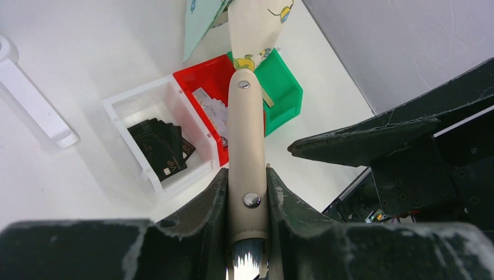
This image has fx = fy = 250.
Not the length, the width: how wide is the white plastic bin near [156, 100]?
=> Looks like 11.8 cm.
wondering how long the white plastic bin near [156, 100] is
=> I make the white plastic bin near [156, 100] about 17.9 cm.
Report the depth value at the white plastic bin near [156, 100].
=> 46.5 cm or so.
What depth does the camera see the green plastic bin near [283, 90] at?
=> Roughly 57.7 cm.
